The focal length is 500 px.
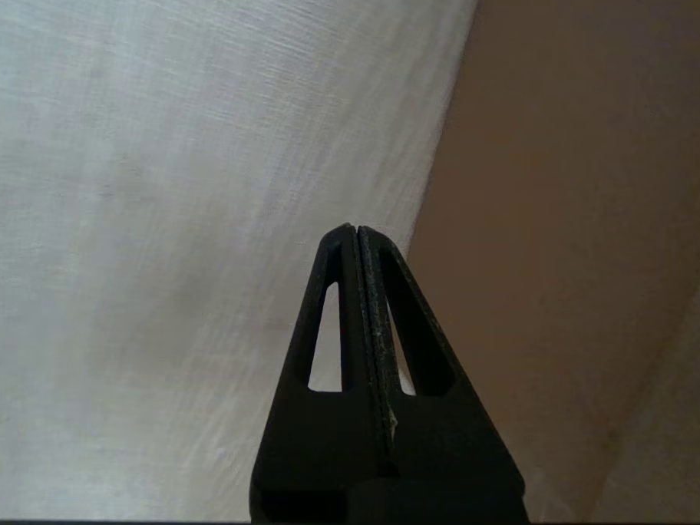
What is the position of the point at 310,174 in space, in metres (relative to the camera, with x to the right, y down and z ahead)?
(-0.016, -0.035, 0.199)

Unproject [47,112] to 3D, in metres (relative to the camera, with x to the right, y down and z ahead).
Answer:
(-0.096, -0.048, 0.151)

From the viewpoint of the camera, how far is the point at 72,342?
19.5cm

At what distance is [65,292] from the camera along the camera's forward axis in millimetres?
183

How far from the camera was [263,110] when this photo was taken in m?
0.179

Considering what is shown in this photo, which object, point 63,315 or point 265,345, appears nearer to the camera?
point 63,315

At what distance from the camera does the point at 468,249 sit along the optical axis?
0.182 m

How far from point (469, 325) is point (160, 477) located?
182mm

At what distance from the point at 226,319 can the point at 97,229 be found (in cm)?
6.8

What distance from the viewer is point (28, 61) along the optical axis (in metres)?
0.143

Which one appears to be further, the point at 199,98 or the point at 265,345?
the point at 265,345

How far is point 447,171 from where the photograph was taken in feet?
0.655

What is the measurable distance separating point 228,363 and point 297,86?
0.420 ft

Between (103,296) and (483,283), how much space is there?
0.144 meters

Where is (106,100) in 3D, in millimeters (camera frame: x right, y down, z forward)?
(-80, -53, 157)

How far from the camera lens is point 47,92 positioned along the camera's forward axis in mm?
149

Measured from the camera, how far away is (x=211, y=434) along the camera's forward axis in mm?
249

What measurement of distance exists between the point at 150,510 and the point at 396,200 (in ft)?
0.688

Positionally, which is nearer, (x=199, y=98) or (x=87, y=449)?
(x=199, y=98)

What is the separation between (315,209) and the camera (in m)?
0.208

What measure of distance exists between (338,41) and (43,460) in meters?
0.222
